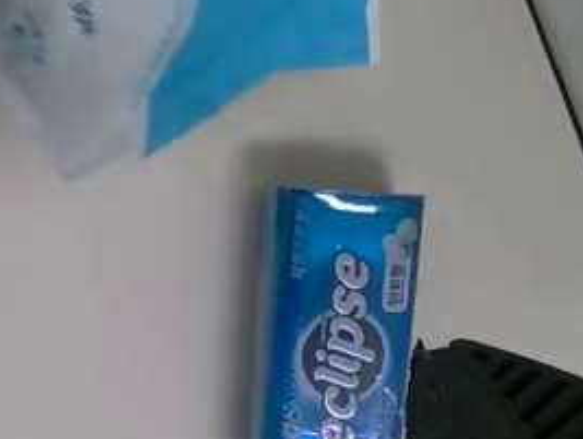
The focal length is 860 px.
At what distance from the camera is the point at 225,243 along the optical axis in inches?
8.84

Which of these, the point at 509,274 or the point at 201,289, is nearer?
the point at 201,289

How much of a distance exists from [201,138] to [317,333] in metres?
0.059

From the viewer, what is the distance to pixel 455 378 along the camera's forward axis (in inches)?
4.17

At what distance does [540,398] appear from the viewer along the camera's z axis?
10.1 centimetres

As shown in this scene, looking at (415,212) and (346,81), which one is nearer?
(415,212)

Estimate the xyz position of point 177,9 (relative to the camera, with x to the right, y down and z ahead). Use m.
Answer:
(-0.021, -0.038, 0.160)

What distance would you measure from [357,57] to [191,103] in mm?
40

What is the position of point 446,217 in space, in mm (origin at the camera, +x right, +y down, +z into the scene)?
(41, 0, 242)

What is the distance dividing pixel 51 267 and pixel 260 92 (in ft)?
0.229

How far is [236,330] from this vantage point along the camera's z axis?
0.740ft

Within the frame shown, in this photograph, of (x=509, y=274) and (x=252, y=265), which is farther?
(x=509, y=274)

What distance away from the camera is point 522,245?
249 mm

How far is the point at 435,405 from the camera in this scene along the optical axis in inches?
4.19

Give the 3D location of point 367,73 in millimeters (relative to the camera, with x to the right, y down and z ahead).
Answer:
(19, -38, 235)

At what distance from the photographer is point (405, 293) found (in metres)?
0.209

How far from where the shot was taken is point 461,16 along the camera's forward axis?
0.243m

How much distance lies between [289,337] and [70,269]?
0.191 ft

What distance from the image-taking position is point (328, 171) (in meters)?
0.232

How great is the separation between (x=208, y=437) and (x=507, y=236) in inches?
3.91

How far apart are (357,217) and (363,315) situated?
2.3 centimetres
